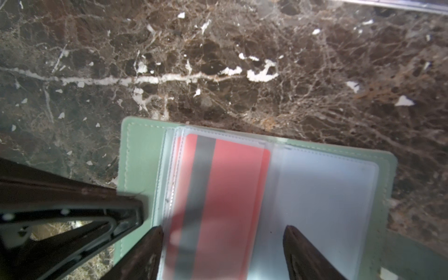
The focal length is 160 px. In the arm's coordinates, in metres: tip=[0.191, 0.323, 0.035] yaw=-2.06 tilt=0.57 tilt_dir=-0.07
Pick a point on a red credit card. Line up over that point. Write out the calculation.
Red credit card: pixel (223, 168)
Where the gripper would land: (224, 228)
Error right in the picture ~ 0.000 m
Error up in the picture ~ 0.036 m
Picture right, in the arm's axes = (cos(yaw), sin(yaw)) = (cos(-2.06), sin(-2.06)) = (-0.470, -0.883)
Picture up, in the arm's axes = (-sin(yaw), cos(yaw)) = (0.883, -0.470)
Move = error right * picture right + error up * picture up = 0.000 * (-0.470, -0.883) + 0.036 * (0.883, -0.470) = (0.032, -0.017) m
Target = tip + move = (0.191, 0.323) + (0.032, -0.017) = (0.223, 0.306) m
Distance to move = sqrt(0.032**2 + (-0.017)**2) = 0.036 m
Lined up already (within 0.02 m)? 0.036 >= 0.02, so no
